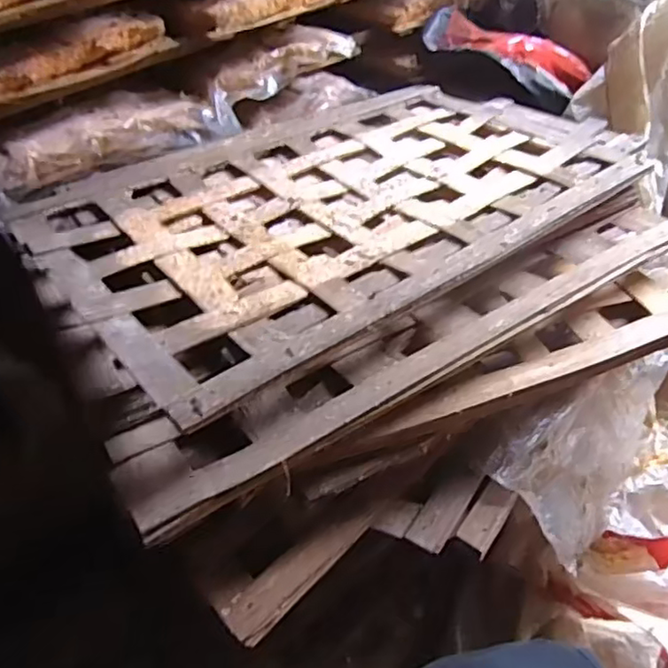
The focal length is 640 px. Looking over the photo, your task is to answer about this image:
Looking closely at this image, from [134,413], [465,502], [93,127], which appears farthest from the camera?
[93,127]

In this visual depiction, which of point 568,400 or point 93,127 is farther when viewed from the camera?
point 93,127

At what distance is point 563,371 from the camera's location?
1.621 feet

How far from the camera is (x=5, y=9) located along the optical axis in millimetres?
596

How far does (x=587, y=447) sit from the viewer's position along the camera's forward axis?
0.579m

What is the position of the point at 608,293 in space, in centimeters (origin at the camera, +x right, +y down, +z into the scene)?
(25.8, -3.8, 57.7)

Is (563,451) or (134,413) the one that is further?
(563,451)

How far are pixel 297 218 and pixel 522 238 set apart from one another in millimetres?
206

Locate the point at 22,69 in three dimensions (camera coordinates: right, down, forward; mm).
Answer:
(-310, -265, 650)

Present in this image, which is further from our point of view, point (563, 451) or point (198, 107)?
point (198, 107)

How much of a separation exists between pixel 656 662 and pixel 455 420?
1.045 ft

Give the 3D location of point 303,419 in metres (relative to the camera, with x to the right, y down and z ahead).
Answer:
(-0.019, 0.056, 0.431)

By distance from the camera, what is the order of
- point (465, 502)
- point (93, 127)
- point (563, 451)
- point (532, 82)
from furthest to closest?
point (532, 82) > point (93, 127) > point (563, 451) > point (465, 502)

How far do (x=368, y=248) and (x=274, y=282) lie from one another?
0.085 metres

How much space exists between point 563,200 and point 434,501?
11.50 inches

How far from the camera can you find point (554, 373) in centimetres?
49.3

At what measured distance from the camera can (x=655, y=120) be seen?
0.771m

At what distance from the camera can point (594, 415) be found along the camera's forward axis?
592 millimetres

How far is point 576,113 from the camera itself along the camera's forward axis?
814 millimetres

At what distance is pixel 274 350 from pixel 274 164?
303 millimetres

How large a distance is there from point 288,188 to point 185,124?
19.6cm

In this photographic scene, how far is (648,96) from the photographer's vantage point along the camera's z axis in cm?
76.7

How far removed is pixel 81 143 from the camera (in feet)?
2.248
